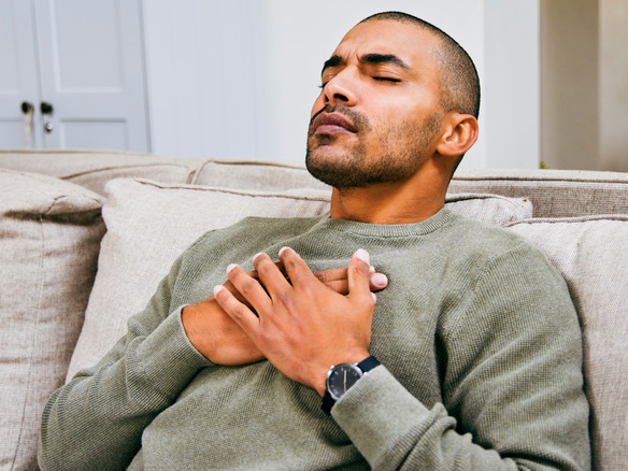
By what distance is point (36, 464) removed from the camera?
128 centimetres

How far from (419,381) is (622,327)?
24cm

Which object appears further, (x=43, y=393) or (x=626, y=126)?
(x=626, y=126)

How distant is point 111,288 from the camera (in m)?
1.24

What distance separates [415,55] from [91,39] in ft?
7.26

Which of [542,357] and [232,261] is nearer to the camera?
[542,357]

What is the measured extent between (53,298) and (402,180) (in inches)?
28.0

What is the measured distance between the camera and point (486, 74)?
231 centimetres

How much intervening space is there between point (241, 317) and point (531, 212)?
20.5 inches

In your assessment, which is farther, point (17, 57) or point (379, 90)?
point (17, 57)

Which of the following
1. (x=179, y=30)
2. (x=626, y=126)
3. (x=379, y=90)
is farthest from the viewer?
(x=626, y=126)

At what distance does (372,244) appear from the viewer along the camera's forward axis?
98 cm

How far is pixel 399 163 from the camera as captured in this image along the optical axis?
100 centimetres

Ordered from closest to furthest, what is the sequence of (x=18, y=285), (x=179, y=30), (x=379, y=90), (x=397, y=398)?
(x=397, y=398) → (x=379, y=90) → (x=18, y=285) → (x=179, y=30)

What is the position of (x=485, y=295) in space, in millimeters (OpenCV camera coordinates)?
(201, 70, 838)

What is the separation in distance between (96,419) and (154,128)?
198cm

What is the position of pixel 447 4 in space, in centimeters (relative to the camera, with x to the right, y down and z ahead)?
(43, -74, 229)

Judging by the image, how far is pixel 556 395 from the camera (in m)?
0.75

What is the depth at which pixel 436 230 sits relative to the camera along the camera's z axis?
97 centimetres

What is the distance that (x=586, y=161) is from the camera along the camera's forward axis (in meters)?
5.01

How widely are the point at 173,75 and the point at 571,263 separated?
2.20m

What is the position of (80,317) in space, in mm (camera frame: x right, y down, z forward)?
(-449, 158, 1372)

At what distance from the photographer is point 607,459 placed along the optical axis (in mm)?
778
